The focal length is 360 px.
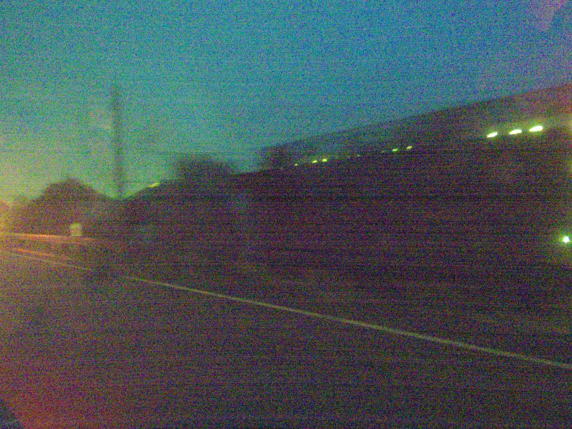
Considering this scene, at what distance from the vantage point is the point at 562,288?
4.56 m

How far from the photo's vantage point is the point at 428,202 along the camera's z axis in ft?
19.6

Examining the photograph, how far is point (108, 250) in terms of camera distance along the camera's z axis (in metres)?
14.2

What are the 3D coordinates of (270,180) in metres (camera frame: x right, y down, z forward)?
(-0.36, -0.74, 7.96)

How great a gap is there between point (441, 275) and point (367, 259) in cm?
116

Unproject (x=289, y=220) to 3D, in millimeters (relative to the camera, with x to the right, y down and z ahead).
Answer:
(76, 112, 7589)

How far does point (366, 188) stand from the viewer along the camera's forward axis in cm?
654

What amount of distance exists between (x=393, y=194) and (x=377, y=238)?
816 mm

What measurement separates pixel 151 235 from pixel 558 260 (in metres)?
9.98

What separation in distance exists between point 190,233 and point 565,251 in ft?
26.1

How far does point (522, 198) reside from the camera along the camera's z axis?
16.9 ft

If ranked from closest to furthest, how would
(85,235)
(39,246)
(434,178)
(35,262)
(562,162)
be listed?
(562,162)
(434,178)
(35,262)
(85,235)
(39,246)

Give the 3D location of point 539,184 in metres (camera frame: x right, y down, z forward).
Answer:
(3.43, -0.40, 5.06)

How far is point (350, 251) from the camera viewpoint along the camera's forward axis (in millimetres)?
6851

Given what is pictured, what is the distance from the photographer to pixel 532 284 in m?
4.76

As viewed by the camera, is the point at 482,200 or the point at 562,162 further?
the point at 482,200

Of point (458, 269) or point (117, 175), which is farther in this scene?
point (117, 175)

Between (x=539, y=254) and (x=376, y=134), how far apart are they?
3262 mm

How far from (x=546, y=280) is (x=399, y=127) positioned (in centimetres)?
331

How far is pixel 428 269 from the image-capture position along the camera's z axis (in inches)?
219

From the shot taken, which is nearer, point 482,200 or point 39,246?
point 482,200

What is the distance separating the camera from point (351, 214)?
6808mm

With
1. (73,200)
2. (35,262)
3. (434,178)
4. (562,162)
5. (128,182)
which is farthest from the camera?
(128,182)
